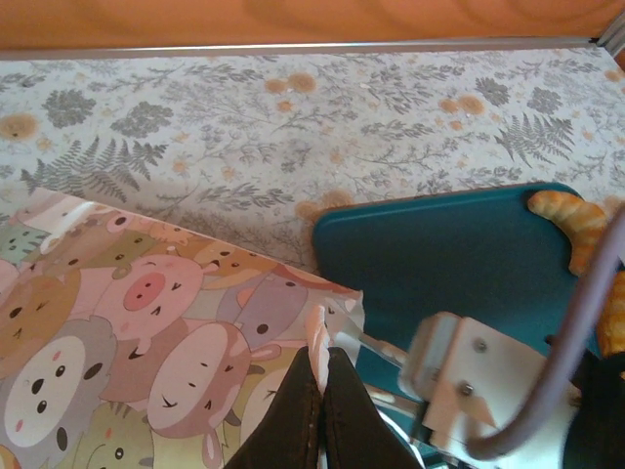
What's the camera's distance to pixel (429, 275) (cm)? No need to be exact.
43 cm.
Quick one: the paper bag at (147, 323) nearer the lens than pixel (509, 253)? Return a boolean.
True
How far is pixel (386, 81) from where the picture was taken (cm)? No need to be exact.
The camera is 57 cm from pixel (386, 81).
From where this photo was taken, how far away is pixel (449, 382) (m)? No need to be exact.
About 0.16 m from the camera.
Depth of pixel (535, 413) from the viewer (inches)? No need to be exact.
Around 4 in.
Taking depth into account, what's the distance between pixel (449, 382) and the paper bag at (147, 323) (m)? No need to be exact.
Looks like 0.18 m.
